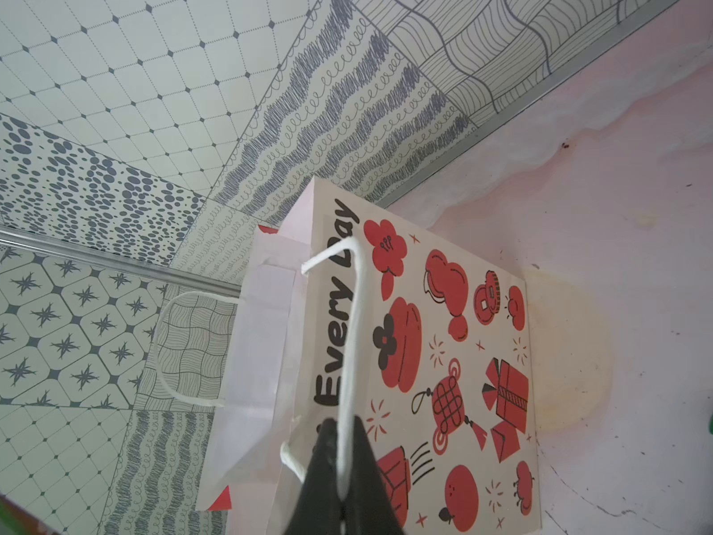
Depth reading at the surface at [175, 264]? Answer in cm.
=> The camera is 81.7 cm from the surface at [175, 264].
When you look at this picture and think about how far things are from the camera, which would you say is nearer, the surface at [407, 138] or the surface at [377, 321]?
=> The nearer one is the surface at [377, 321].
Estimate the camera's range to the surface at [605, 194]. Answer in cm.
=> 29.9 cm, roughly.
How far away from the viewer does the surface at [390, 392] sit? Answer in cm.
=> The depth is 18.2 cm.
